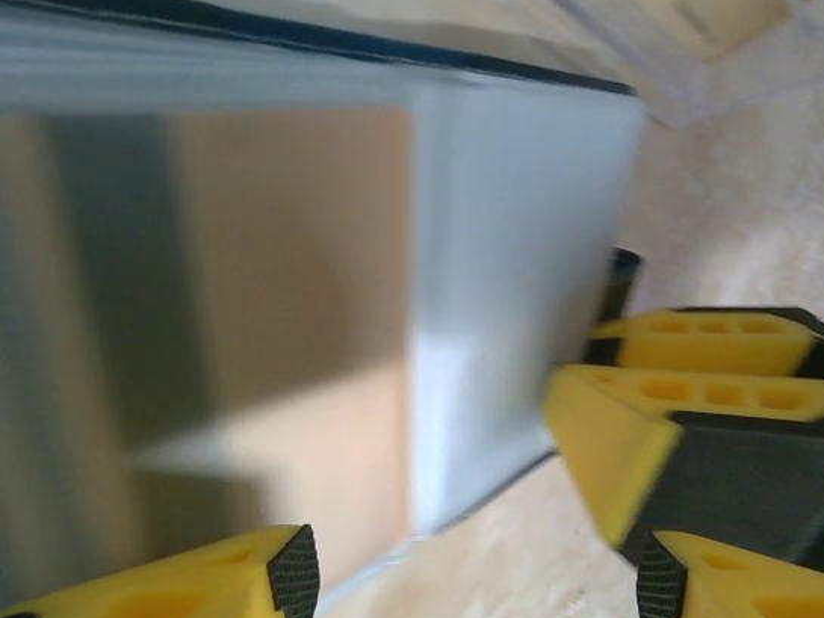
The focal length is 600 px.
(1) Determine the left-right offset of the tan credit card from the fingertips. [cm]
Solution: 5.6 cm to the right.
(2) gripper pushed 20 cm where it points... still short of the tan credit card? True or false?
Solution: False.
